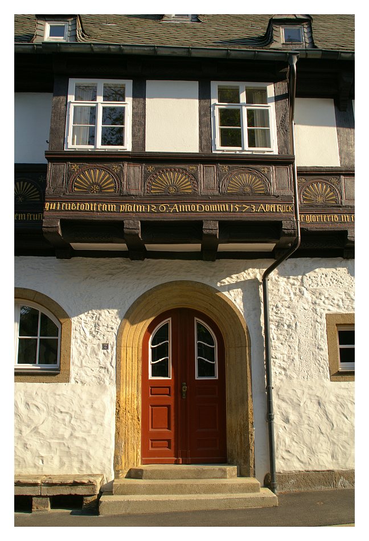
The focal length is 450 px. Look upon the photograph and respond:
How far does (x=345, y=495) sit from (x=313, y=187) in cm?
488

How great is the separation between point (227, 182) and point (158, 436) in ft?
14.2

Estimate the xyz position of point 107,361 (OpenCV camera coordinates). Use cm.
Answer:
(-123, 146, 730)

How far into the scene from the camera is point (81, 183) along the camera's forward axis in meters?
7.02

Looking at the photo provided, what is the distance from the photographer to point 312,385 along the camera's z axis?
7383mm

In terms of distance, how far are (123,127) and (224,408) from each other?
4999 mm

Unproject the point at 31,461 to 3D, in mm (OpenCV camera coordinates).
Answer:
(-2356, 2933, 6965)

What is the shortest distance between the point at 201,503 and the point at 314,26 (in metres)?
9.75

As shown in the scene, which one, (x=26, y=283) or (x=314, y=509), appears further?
(x=26, y=283)

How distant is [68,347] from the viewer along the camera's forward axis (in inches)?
288

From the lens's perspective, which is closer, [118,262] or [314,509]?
[314,509]

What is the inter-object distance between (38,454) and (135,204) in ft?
13.5

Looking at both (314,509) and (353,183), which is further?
(353,183)

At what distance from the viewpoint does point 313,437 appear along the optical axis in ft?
23.7

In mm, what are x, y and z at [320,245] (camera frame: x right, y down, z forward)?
(2336, -424, 7770)

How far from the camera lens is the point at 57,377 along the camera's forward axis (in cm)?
721

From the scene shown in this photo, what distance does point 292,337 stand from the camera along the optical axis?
7535 millimetres

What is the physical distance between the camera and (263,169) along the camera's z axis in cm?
718

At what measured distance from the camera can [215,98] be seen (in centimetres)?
767

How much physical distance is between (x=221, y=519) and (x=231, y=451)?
155 centimetres

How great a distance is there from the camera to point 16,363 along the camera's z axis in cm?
748
